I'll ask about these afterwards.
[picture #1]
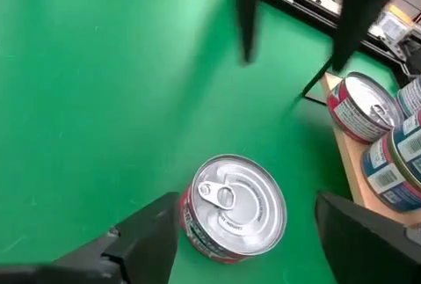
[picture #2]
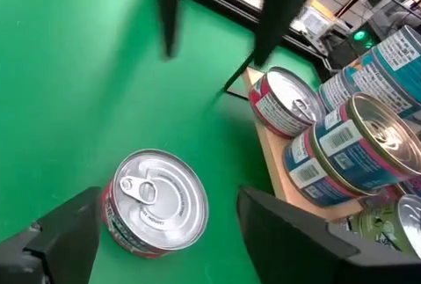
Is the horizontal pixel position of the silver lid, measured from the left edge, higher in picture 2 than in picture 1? no
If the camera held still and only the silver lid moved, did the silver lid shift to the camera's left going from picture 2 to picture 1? no
